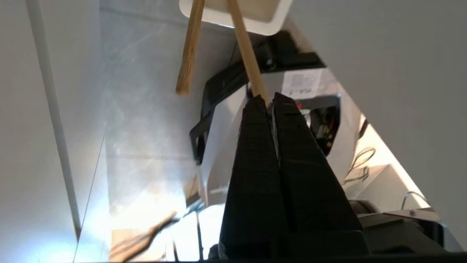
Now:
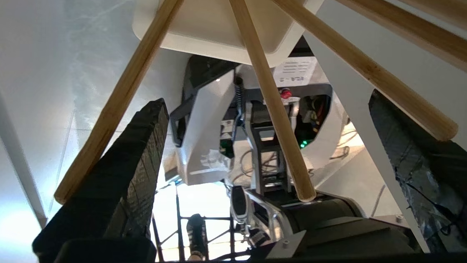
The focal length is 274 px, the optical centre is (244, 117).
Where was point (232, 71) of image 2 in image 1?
[245, 87]
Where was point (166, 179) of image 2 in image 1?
[187, 206]
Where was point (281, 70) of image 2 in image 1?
[290, 83]
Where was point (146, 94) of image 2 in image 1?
[168, 120]
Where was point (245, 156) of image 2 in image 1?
hidden
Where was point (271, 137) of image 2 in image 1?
hidden
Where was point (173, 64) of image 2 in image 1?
[192, 89]
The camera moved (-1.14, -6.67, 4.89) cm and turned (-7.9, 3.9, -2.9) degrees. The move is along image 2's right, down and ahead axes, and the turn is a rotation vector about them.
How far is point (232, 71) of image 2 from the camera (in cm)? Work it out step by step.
Match in image 1: (245, 87)
Lens distortion: small
Without the rotation = (245, 87) rotated by (7.9, -3.9, 2.9) degrees = (229, 47)
Shift in y = 47 − 71 = -24 px
Pixels from centre = 47 − 117 = -70 px
Depth = (focal length × move down − pixels from centre × move ahead) ÷ shift = (274 × (-6.67) − (-70) × 4.89) ÷ (-24) = (-1827.58 − (-342.3)) ÷ (-24) = -1485.28 ÷ (-24) = 61.9 cm
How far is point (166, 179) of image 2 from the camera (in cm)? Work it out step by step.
Match in image 1: (187, 206)
Lens distortion: small
Without the rotation = (187, 206) rotated by (7.9, -3.9, 2.9) degrees = (166, 164)
Shift in y = 164 − 179 = -15 px
Pixels from centre = 164 − 117 = 47 px
Depth = (focal length × move down − pixels from centre × move ahead) ÷ shift = (274 × (-6.67) − 47 × 4.89) ÷ (-15) = (-1827.58 − 229.83) ÷ (-15) = -2057.41 ÷ (-15) = 137.2 cm
